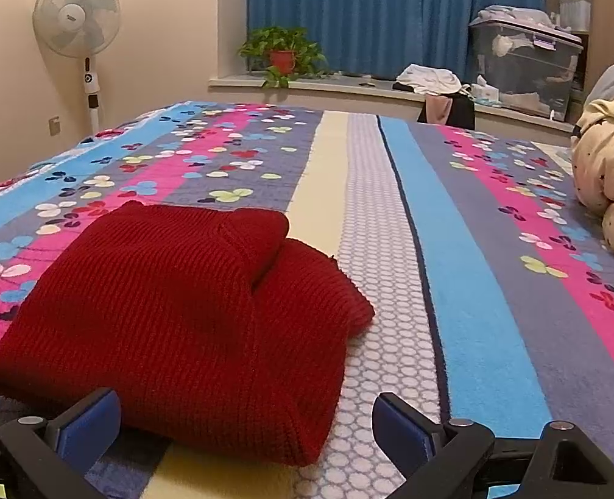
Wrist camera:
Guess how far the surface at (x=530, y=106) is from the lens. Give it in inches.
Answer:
79.7 inches.
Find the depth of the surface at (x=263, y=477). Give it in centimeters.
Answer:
26.8 centimeters.
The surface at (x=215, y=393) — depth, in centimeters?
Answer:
25.7 centimeters.
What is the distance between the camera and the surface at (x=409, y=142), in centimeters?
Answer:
128.3 centimeters.
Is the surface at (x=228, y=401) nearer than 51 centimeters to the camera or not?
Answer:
Yes.
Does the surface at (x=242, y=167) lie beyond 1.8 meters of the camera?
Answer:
No.
